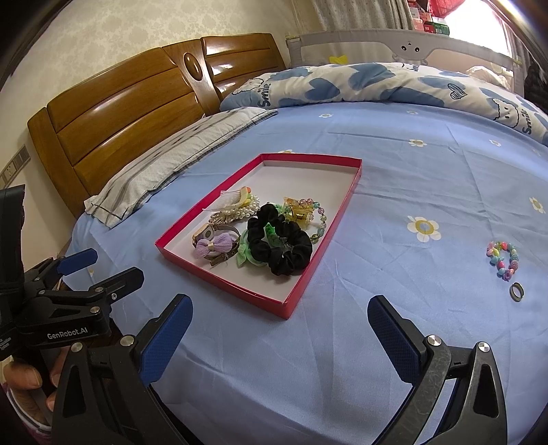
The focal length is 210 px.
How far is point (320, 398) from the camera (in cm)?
11.7
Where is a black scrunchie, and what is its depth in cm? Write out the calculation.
Pixel: (282, 263)
Opposite edges: (263, 262), (293, 221)
Size in the image = sqrt((293 - 263)^2 + (262 - 221)^2) = 51 px
Physical size: about 5.3 cm
Distance = focal length * physical size / size in the image = 210 * 5.3 / 51 = 21.8 cm
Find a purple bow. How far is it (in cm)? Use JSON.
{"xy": [221, 244], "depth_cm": 24.0}
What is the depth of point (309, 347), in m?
0.152
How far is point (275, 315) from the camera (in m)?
0.181
